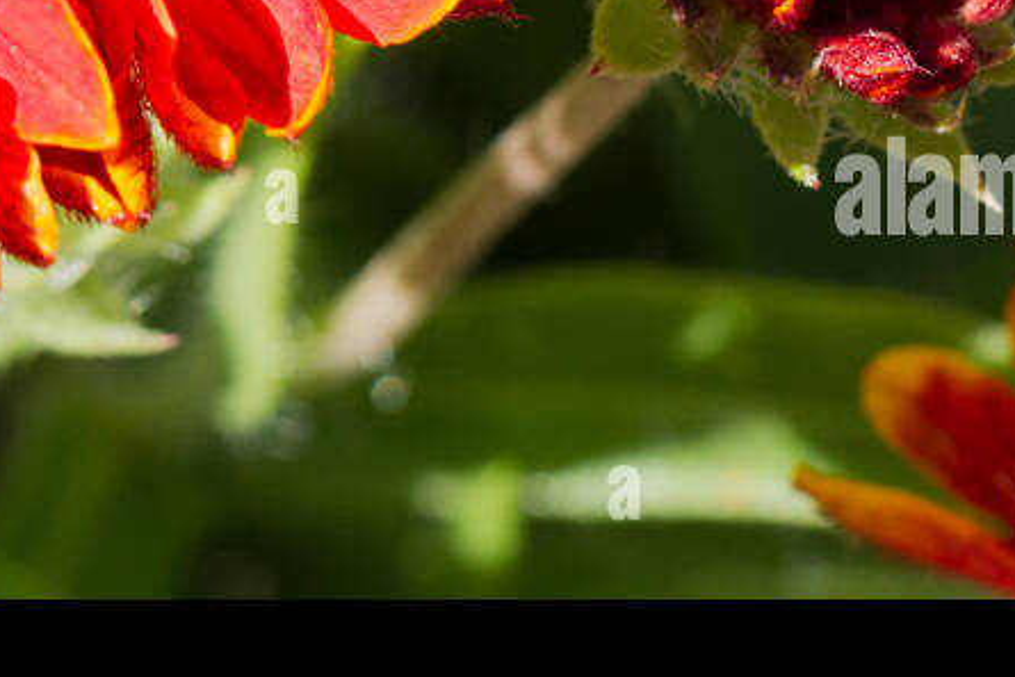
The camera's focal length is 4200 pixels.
The real width of the flower stem near (471, 219) is roughly 0.003 m.
Seen from the camera, the green leaf near (621, 397) lies at a depth of 0.222 m.
The distance of the green leaf near (621, 397) from the flower stem near (471, 219) is about 0.031 m.
